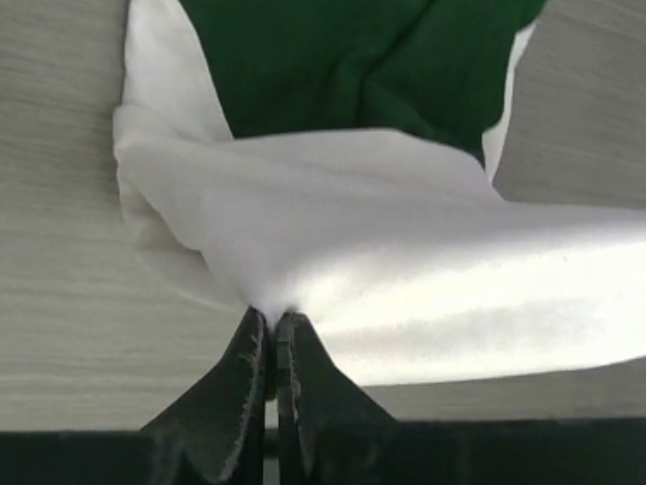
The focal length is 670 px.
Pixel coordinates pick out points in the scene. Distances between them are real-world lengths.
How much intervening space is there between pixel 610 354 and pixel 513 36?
245 mm

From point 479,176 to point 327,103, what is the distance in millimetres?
96

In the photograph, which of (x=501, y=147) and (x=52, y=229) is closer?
(x=52, y=229)

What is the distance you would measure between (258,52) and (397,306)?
0.200m

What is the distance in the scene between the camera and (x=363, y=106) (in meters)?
0.361

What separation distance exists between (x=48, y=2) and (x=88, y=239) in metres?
0.110

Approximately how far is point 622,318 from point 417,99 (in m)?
0.200

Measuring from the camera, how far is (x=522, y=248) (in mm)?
188

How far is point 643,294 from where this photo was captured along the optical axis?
21.3 centimetres

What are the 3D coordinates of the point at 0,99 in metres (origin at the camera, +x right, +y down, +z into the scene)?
(-0.144, -0.064, 0.291)

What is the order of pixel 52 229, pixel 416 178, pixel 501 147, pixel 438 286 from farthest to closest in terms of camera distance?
pixel 501 147 → pixel 416 178 → pixel 52 229 → pixel 438 286

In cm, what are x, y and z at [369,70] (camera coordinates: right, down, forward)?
(2.5, -9.2, 36.0)

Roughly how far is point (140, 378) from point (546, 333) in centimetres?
23.1

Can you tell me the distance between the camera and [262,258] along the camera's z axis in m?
0.160

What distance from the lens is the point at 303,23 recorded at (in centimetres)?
33.4

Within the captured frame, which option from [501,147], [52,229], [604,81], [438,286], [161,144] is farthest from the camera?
[604,81]

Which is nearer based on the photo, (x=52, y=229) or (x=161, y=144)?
(x=161, y=144)

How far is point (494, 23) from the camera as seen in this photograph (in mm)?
382

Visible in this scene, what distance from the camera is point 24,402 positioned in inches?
12.86

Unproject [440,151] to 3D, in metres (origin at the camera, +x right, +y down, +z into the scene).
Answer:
(0.064, -0.050, 0.370)

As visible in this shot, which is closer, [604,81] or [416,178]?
[416,178]

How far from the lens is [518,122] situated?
43.8 cm

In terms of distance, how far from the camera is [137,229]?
0.320 m
